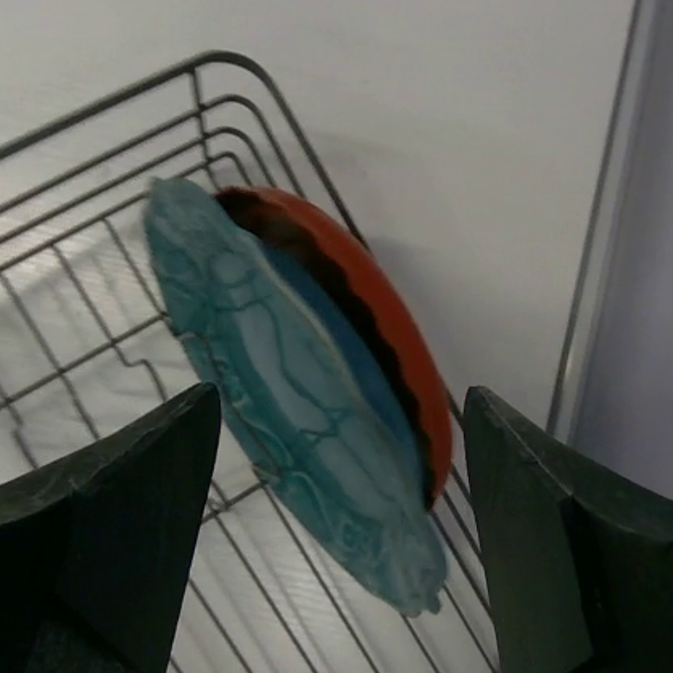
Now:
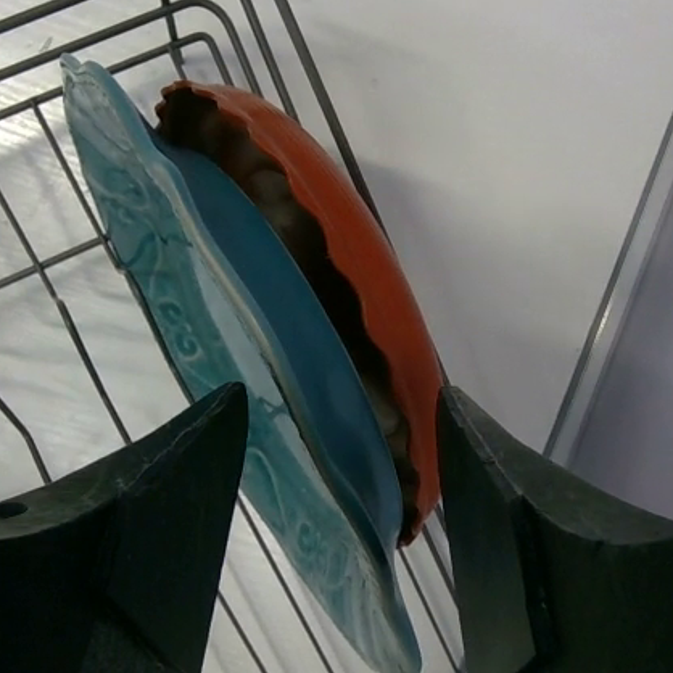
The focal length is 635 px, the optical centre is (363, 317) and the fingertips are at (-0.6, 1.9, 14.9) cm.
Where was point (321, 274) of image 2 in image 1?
[348, 301]
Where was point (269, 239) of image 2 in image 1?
[311, 279]
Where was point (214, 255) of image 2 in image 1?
[293, 294]
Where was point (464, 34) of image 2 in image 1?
[429, 129]
